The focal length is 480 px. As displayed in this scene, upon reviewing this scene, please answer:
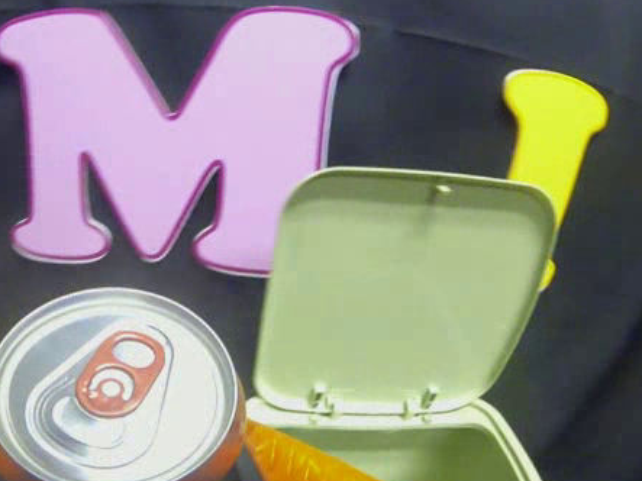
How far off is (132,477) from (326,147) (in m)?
0.414

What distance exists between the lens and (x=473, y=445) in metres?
0.337

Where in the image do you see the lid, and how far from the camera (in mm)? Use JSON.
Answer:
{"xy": [402, 286], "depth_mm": 306}

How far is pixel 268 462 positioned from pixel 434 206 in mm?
210

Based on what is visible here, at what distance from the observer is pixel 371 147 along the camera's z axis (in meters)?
0.461

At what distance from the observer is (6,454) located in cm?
6.4

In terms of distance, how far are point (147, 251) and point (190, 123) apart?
0.162 m

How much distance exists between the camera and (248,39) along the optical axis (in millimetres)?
396

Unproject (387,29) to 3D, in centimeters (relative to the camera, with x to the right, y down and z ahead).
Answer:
(8.6, -22.4, 41.7)

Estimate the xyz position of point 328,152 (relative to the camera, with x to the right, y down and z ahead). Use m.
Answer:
(0.011, -0.095, 0.457)

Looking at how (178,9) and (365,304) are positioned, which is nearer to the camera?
(365,304)

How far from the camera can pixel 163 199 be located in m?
0.445

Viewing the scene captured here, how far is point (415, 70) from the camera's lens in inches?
17.24

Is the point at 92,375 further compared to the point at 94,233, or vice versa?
the point at 94,233

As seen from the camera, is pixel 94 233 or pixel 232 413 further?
pixel 94 233

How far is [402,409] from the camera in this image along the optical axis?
337mm

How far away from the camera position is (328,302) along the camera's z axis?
301 millimetres

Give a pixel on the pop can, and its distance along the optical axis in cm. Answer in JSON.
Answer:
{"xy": [112, 402], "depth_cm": 7.7}

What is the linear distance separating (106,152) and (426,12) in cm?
36.9
